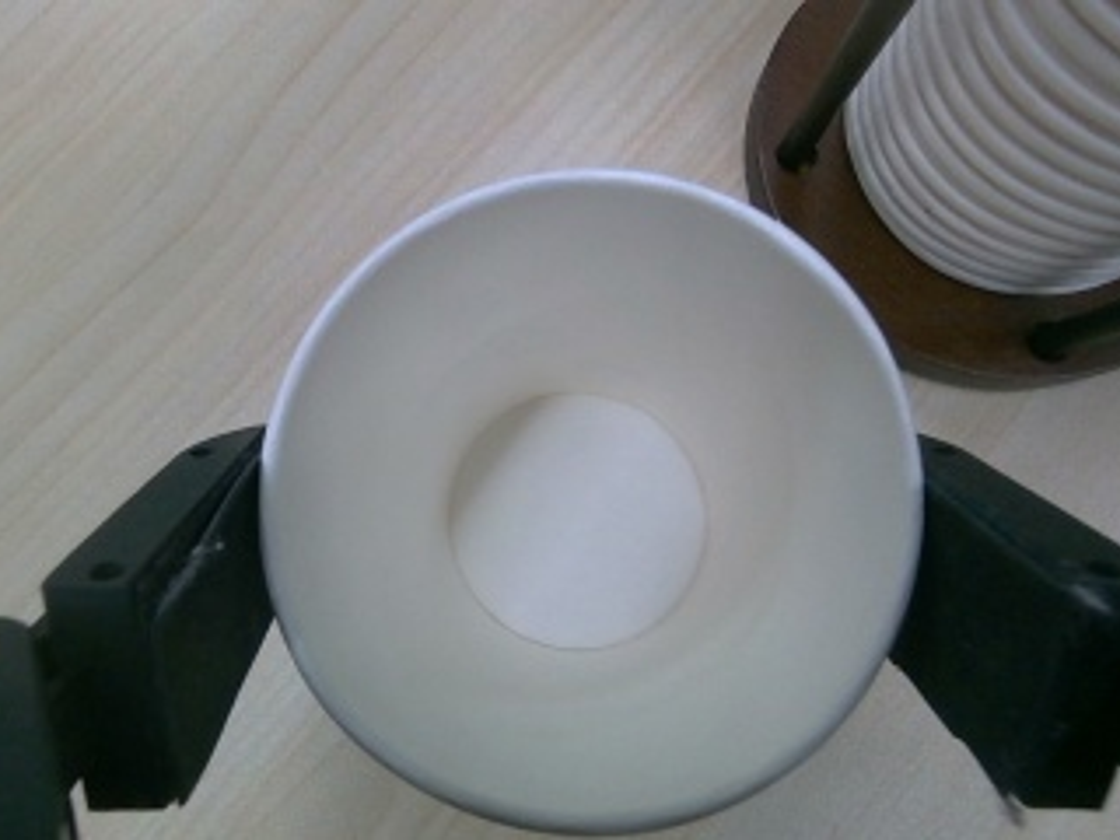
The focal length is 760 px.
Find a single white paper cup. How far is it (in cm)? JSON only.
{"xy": [586, 509], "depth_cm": 11.5}
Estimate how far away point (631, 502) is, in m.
0.114
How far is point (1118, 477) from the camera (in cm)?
16.1
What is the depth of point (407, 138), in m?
0.179
